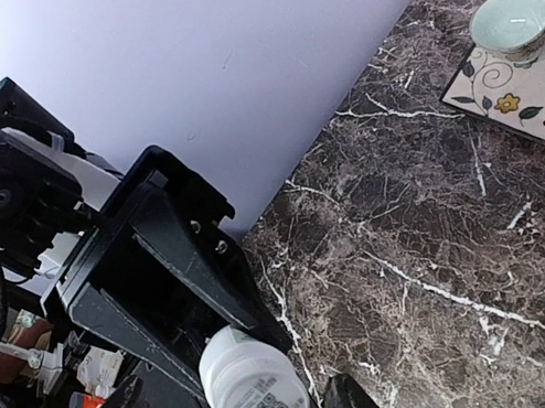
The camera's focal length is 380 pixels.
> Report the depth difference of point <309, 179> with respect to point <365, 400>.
23.0in
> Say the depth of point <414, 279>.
16.5in
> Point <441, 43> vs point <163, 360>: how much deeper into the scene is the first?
17.0in
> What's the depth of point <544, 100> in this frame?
14.4in
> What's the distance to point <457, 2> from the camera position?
22.3in
